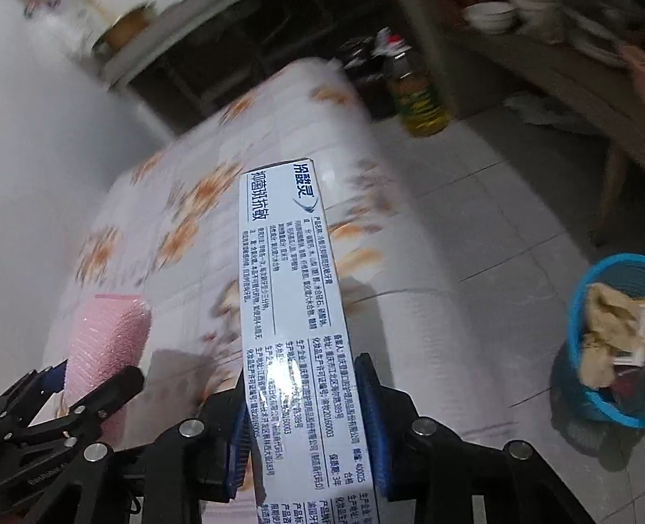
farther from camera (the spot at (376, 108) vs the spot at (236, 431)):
the spot at (376, 108)
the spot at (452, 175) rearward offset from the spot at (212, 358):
0.628 m
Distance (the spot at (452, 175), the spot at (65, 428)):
0.959 m
